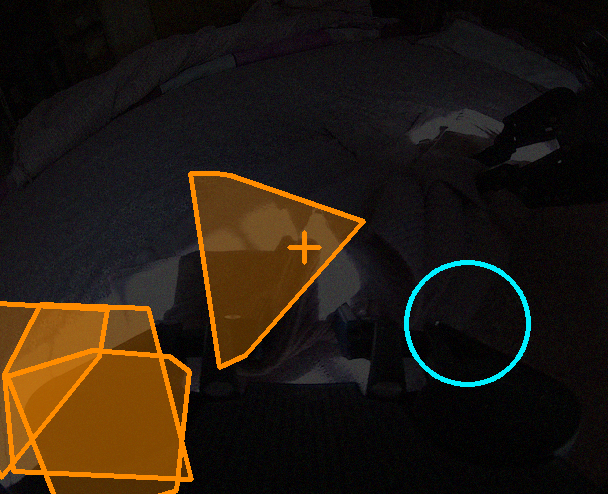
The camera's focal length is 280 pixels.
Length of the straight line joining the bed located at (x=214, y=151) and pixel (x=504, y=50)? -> 107.9 cm
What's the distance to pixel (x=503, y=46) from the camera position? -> 68.6 cm
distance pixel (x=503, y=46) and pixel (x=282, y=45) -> 86.7 cm
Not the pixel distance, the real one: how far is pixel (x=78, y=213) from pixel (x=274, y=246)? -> 32.6 cm
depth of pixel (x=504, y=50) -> 67.3 cm
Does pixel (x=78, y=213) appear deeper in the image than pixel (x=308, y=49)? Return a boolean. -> False
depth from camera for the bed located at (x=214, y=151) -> 37.7 cm
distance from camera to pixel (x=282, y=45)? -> 90.0 cm
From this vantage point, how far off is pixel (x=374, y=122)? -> 36.7 cm
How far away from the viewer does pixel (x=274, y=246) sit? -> 22.9 cm
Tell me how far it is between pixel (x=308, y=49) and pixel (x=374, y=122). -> 81.1 cm
